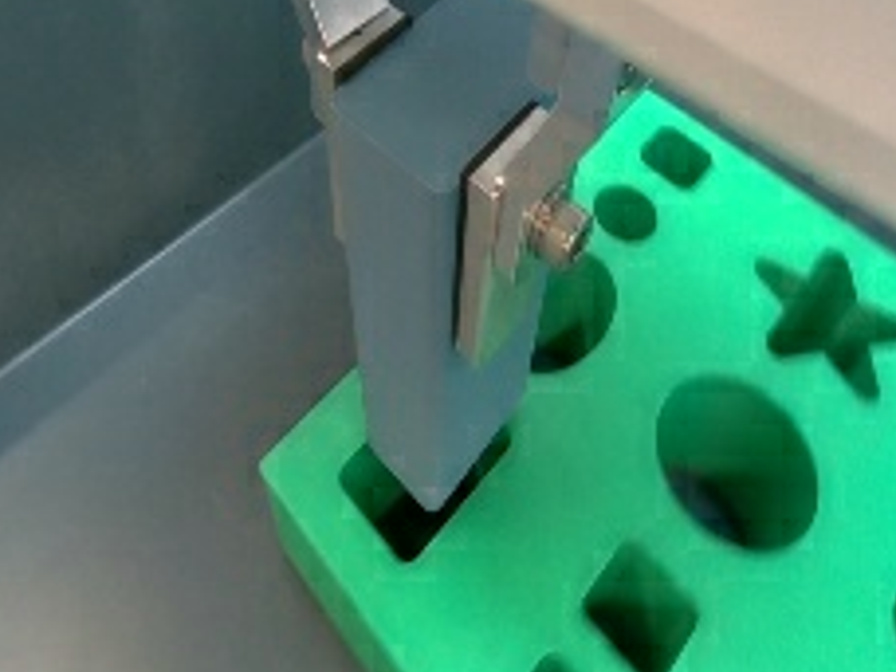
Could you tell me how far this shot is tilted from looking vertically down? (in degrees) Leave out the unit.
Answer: 41
